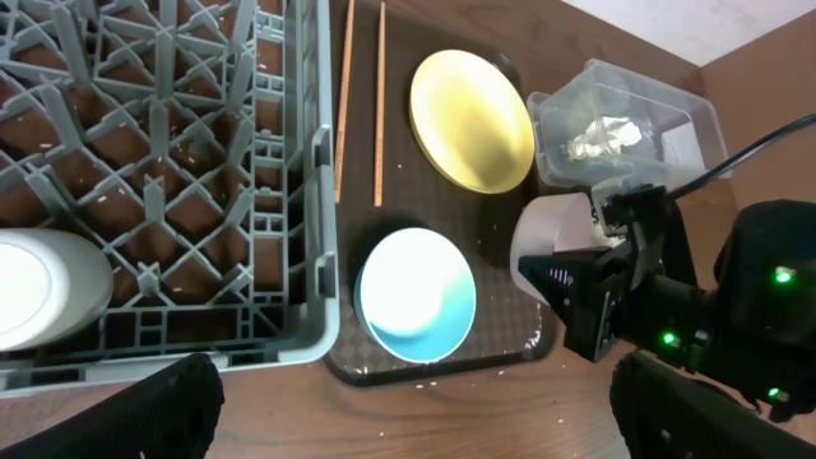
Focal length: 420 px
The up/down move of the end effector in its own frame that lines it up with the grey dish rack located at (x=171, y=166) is 0.025 meters down.
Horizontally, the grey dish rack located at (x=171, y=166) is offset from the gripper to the left.
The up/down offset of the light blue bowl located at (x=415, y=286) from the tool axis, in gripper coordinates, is 0.162 meters down.
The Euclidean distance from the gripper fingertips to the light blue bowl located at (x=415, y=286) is 0.323 meters.
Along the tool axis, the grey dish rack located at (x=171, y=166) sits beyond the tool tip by 0.241 meters.
